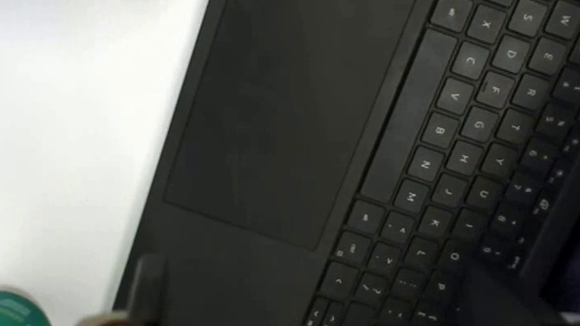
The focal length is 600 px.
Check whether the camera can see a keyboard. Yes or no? Yes
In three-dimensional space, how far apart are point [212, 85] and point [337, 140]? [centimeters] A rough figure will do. 7
